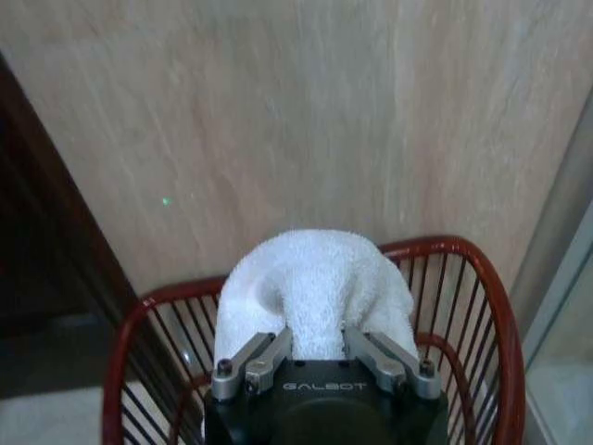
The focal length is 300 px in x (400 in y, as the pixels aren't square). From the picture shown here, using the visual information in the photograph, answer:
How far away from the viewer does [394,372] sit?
0.12 metres

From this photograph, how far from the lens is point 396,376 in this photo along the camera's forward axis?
0.403ft

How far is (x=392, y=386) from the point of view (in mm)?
123

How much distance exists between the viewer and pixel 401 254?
338 mm

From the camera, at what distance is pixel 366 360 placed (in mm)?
140

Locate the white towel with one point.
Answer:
(315, 283)
